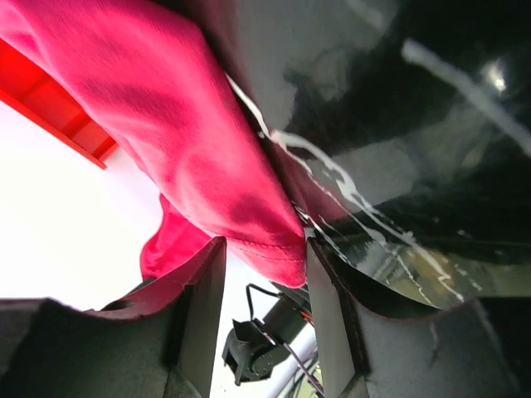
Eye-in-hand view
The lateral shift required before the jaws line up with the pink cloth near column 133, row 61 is 3.5 cm left.
